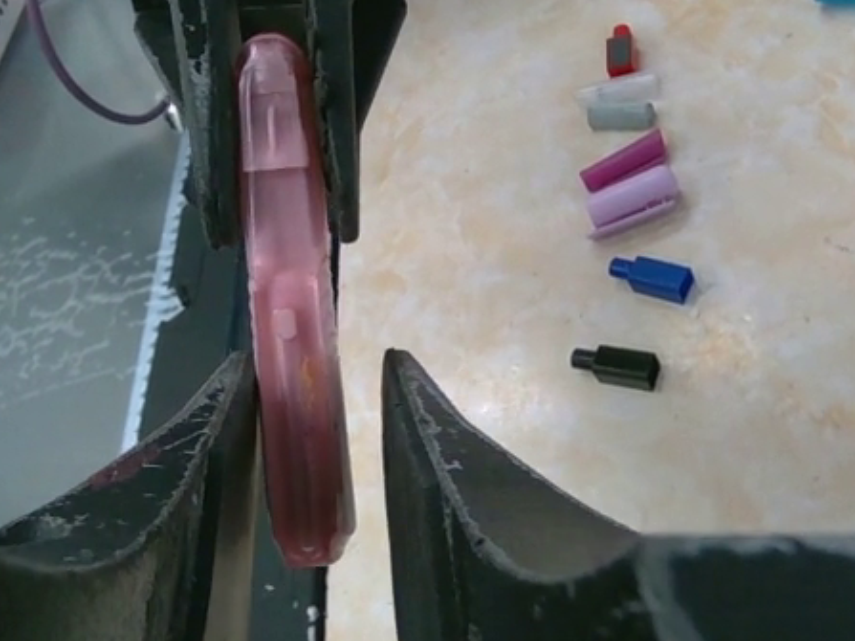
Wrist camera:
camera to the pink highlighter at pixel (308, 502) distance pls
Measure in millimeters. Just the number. 123
